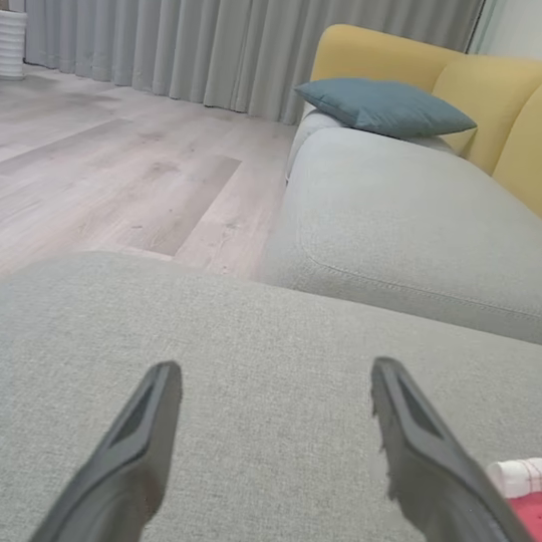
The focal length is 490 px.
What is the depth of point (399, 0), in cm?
314.1
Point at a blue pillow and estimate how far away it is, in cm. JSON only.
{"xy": [385, 107], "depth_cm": 157.3}
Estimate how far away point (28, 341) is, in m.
0.323
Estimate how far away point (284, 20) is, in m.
3.254
